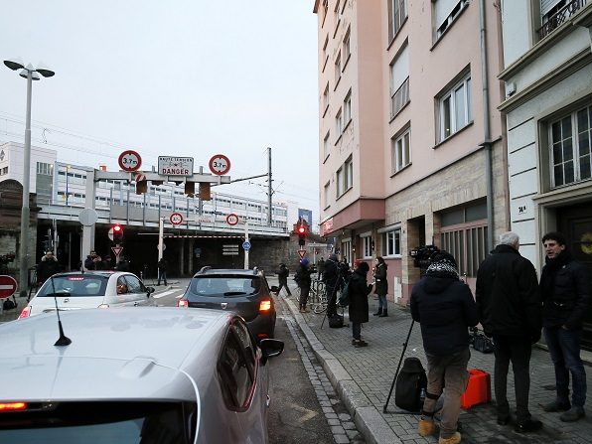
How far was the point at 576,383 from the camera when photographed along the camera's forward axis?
4.28 meters

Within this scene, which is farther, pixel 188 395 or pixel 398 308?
pixel 398 308

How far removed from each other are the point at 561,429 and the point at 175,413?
3883 millimetres

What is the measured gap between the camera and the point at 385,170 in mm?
16897

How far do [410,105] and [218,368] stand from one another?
13.1 metres

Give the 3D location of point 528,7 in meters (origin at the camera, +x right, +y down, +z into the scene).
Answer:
(3.90, -3.59, 7.70)

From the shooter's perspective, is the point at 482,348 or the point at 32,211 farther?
the point at 32,211

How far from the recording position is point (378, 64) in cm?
1745

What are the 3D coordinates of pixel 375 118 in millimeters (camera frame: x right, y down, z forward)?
(2964, -3822, 17253)

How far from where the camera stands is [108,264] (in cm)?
1937

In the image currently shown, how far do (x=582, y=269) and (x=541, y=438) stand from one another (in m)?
1.59

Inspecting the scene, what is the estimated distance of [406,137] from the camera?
49.9 ft

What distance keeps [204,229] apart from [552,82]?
39.3 metres

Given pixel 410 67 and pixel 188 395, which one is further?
pixel 410 67

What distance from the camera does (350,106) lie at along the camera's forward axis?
2075 centimetres

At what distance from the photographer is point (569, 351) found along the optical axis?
4.37m

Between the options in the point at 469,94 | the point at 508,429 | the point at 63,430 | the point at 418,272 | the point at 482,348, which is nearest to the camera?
the point at 63,430

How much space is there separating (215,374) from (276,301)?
17.8 m

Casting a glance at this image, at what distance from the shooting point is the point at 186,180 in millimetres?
17633

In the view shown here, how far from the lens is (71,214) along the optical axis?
33.6m

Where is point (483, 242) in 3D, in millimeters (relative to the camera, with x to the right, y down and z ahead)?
(4026, 449, 9930)

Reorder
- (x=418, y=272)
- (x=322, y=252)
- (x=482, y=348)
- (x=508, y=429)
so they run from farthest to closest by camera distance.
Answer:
(x=322, y=252)
(x=418, y=272)
(x=482, y=348)
(x=508, y=429)

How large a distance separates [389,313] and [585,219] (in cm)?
710
